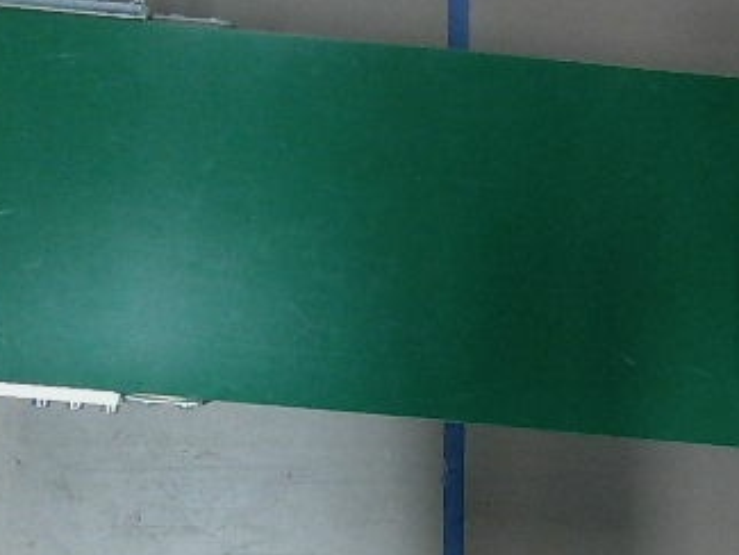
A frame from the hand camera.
Query: Is the spot at (62, 494) less than 90cm from the camera? Answer yes or no.
Result: Yes
Query: What's the z-distance of the spot at (180, 426) from the camera (cm)?
Result: Depth: 49.8cm.
Query: Guess how far the spot at (278, 62) is from the lens. [cm]
Result: I'd say 43.0cm.
